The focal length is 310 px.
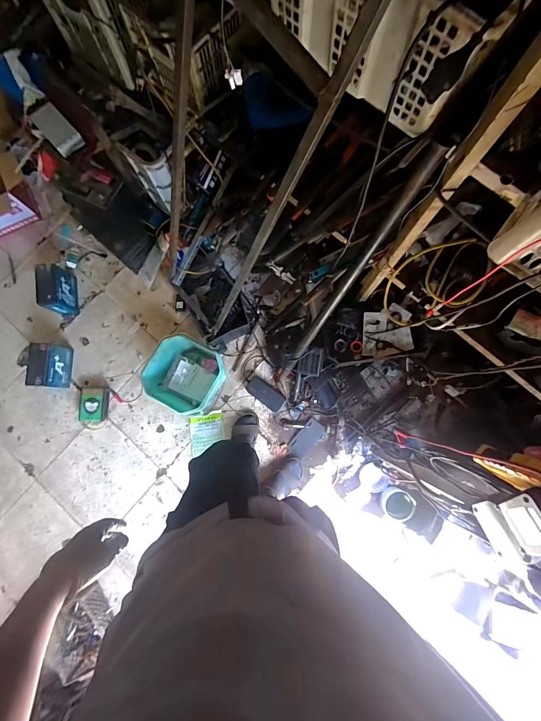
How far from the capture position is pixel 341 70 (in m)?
0.39

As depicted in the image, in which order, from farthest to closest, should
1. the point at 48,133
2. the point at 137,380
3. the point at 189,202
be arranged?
1. the point at 137,380
2. the point at 189,202
3. the point at 48,133

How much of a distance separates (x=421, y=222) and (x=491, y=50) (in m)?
0.26

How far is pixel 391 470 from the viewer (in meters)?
1.22

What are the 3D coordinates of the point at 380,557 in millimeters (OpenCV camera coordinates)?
(469, 837, 1332)

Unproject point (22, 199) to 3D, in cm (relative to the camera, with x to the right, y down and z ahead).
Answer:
(-116.1, -75.3, 146.6)

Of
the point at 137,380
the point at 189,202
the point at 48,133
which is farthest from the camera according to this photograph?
the point at 137,380

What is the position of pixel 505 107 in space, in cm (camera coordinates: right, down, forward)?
(29.6, -31.8, 39.4)

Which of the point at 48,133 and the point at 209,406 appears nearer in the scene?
the point at 48,133

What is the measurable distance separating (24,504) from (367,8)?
1.86 metres

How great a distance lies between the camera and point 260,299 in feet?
4.79

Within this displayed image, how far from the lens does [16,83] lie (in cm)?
130.8

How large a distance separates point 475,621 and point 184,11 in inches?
74.59

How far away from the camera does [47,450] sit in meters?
1.41

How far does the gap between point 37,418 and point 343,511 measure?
56.30 inches

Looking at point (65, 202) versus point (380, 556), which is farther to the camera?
point (65, 202)

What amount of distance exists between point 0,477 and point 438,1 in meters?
2.00

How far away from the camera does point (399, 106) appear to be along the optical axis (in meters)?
0.47

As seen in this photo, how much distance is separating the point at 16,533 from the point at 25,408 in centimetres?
53.4

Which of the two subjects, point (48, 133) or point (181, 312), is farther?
point (181, 312)

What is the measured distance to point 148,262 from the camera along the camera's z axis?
1.46m

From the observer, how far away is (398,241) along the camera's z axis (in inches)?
28.56

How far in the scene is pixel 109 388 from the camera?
142.4 cm
